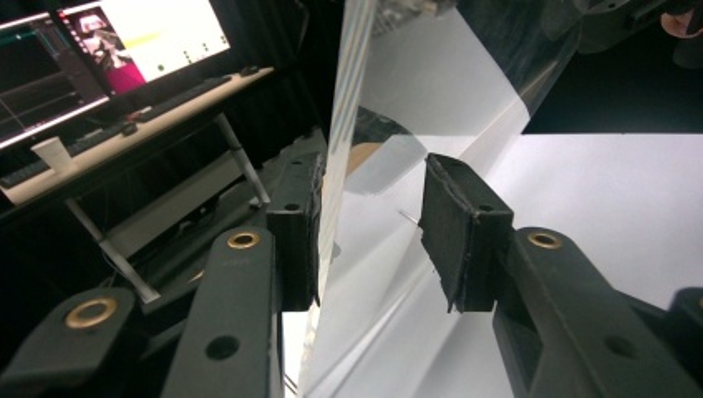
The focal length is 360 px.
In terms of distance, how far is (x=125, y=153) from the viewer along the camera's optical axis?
1.076m

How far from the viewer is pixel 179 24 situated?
159.1 centimetres

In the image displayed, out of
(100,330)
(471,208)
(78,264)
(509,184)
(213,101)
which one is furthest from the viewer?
(78,264)

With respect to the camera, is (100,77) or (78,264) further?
(78,264)

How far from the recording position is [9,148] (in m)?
1.291

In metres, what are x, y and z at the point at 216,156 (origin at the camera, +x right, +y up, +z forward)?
(-0.783, 0.247, 2.081)

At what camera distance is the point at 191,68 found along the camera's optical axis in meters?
1.737

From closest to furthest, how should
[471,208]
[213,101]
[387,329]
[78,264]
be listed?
[471,208] < [387,329] < [213,101] < [78,264]

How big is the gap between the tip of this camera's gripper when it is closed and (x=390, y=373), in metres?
0.253

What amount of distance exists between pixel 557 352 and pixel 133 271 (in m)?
1.849

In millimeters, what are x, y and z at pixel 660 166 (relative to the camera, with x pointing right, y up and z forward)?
(357, 38, 412)

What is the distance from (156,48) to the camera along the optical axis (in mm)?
1547

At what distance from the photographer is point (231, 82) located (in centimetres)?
157.1

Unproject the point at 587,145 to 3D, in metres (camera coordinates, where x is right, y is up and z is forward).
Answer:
(0.325, 0.075, 0.492)

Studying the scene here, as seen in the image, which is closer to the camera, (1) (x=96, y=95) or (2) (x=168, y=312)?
(2) (x=168, y=312)

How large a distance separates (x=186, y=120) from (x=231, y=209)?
1.072 metres

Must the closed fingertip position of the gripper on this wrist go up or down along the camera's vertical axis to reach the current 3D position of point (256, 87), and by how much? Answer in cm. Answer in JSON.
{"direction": "up", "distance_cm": 43.4}

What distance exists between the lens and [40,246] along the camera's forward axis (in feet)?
5.191

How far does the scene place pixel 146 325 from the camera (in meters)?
0.064

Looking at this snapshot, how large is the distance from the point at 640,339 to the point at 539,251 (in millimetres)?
24

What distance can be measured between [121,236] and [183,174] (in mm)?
535

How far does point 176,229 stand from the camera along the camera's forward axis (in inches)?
84.39

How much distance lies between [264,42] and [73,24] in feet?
3.997

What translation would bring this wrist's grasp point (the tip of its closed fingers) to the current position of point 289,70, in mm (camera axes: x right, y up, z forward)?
(-268, 539, 1409)

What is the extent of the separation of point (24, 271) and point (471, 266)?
1843 millimetres

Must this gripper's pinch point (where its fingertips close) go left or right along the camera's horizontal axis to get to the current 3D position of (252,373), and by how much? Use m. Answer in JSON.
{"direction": "left", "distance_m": 0.018}

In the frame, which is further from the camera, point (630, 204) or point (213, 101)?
point (213, 101)
